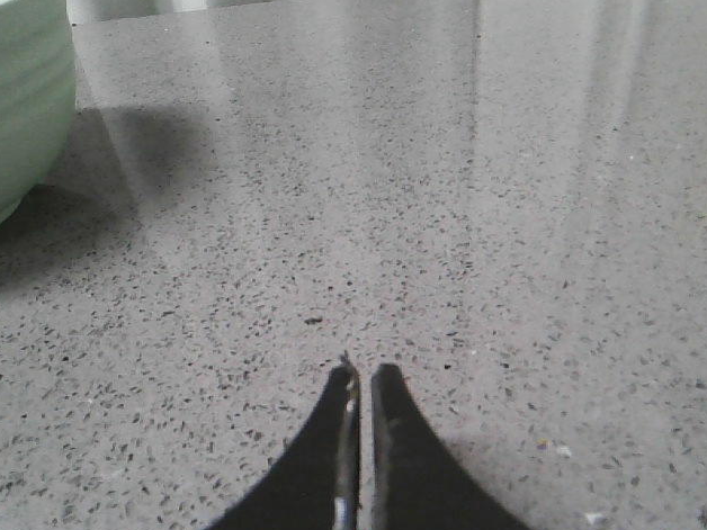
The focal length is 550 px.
**Is the green bowl seen at column 27, row 98 out past 9.9 cm from the camera? Write 1 for yes and 0 for no.**
1

**Measure the straight-line distance from the point at column 502, row 378 to the green bowl seen at column 27, row 98. [cm]**
~20.4 cm.

**please estimate depth for the point at column 502, row 378
[cm]**
~16.5 cm.

**distance from the point at column 51, row 227 to the point at column 37, row 99 (cm)?**
~6.2 cm.

